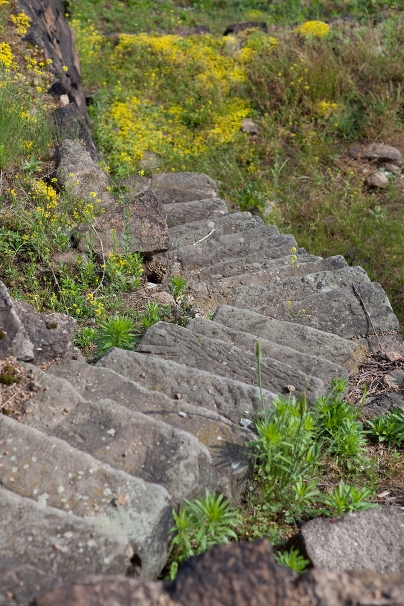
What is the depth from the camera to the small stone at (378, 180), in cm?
725.4
